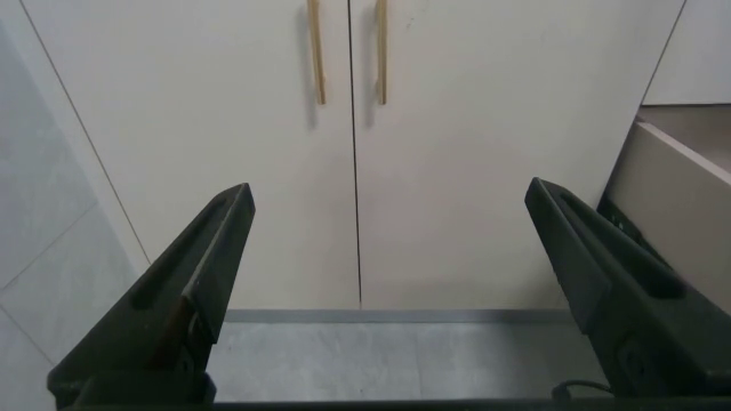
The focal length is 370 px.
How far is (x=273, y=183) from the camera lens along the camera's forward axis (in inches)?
22.41

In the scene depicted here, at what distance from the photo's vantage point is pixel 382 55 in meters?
0.43

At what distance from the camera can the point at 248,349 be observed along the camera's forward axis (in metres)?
0.78

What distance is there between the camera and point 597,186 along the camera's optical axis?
22.22 inches

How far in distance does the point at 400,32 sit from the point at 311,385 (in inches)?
25.32

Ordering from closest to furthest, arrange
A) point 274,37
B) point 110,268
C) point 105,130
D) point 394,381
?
point 274,37 → point 105,130 → point 110,268 → point 394,381

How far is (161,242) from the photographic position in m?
0.64

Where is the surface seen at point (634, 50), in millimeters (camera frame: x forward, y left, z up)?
(449, -329, 192)

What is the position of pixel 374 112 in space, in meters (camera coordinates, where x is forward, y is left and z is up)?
(0.501, -0.014, 0.129)

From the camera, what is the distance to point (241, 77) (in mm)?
475

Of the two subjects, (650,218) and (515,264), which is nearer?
(650,218)

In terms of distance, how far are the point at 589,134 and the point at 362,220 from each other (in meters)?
0.35

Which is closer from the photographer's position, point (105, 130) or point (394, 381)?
point (105, 130)

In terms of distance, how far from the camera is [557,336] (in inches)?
31.12

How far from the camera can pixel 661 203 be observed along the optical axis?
0.48 meters

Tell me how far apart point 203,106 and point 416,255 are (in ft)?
1.33

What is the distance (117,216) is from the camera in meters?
0.61

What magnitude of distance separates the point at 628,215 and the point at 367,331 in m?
0.53

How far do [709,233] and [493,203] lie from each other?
254mm

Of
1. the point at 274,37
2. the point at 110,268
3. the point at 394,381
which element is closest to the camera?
the point at 274,37

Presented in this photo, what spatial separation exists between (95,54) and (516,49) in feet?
1.70

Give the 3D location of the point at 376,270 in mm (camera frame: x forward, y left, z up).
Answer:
(677, -23, -110)
